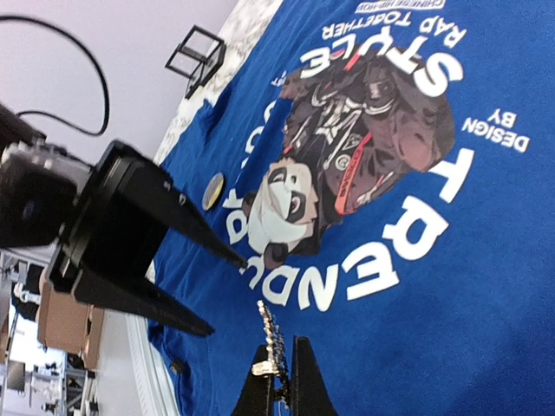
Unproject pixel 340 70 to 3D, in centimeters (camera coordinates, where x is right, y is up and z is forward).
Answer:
(5.5, 10.6, 21.4)

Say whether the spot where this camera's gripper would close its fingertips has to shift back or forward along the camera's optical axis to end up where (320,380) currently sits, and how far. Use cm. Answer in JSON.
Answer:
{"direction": "back", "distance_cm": 2.3}

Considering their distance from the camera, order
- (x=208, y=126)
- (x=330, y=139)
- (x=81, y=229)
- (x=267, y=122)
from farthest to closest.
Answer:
(x=208, y=126)
(x=267, y=122)
(x=330, y=139)
(x=81, y=229)

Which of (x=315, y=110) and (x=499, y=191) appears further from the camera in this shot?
(x=315, y=110)

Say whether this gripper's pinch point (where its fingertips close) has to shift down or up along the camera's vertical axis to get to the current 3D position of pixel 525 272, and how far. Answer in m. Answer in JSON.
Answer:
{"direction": "up", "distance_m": 0.026}

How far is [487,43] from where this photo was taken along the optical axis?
0.119 meters

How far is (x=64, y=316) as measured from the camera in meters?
0.731

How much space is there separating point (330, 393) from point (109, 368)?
61.3 centimetres

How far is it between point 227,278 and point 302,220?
0.088 meters

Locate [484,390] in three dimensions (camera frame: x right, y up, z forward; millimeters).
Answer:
(83, -72, 80)

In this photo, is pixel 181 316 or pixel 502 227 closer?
pixel 502 227

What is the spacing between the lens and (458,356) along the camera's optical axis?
0.095 m

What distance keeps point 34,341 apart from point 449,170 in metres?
4.418

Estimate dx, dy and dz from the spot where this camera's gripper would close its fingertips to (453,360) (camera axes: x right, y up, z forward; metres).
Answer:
(0.075, -0.012, 0.002)

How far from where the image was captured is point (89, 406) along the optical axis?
22.19 inches

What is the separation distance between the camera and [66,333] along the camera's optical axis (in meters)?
0.728

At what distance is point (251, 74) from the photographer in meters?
0.345

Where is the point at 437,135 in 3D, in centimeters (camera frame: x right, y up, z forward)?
(8.7, 3.7, 13.7)

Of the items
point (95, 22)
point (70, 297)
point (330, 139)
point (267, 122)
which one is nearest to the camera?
point (330, 139)

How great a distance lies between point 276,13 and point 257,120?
0.629ft

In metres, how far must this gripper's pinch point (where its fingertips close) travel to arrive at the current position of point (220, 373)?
0.145

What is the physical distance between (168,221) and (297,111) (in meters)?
0.147

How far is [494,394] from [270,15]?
485 mm

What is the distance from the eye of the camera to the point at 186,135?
480mm

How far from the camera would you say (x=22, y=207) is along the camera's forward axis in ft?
0.291

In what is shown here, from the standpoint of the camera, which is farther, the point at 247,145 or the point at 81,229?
the point at 247,145

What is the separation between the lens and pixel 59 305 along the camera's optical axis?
0.724m
